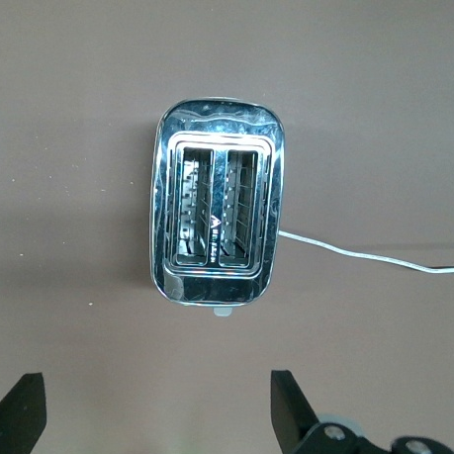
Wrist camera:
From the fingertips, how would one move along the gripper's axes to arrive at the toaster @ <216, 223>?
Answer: Right 53 millimeters, up 44 millimeters, forward 302 millimeters.
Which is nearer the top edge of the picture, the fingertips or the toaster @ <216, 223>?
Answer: The toaster @ <216, 223>.
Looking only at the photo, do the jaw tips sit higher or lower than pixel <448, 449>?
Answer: Higher.
